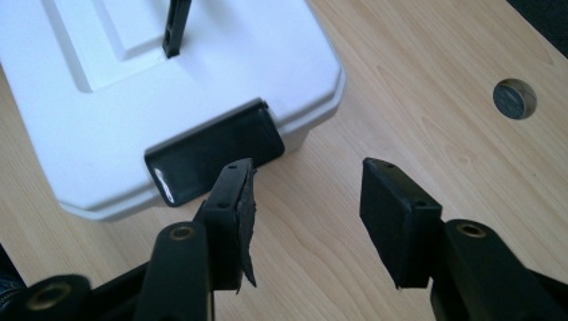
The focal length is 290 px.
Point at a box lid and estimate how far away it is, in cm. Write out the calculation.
Location: (134, 86)
Edges: (19, 110), (335, 110)
Size in pixels = 335 - 19 = 316 px
Physical size ≈ 17.3 cm
Depth = focal length * physical size / size in pixels = 290 * 17.3 / 316 = 15.9 cm
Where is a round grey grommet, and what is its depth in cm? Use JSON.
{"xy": [513, 99], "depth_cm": 32.2}
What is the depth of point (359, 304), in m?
0.275
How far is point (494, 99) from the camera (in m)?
0.321
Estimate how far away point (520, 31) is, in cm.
33.7
